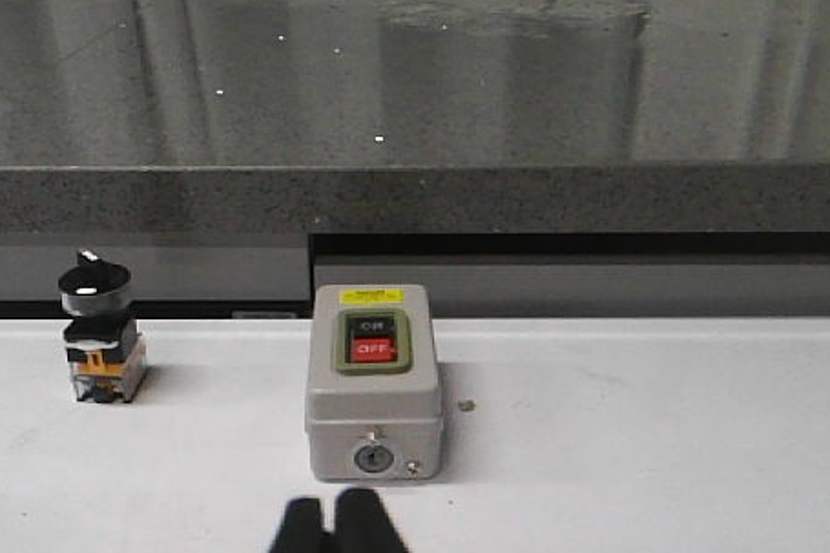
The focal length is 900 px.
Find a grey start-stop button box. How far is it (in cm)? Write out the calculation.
Location: (373, 382)
Edges: (309, 382), (438, 382)
Span in pixels = 438 − 309 = 129 px
Real span ≈ 5.4 cm
Distance from the camera = focal length × real span ÷ span in pixels = 900 × 5.4 ÷ 129 = 37.7 cm
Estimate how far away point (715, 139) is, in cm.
50.2
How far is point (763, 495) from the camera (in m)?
0.379
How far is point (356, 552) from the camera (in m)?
0.095
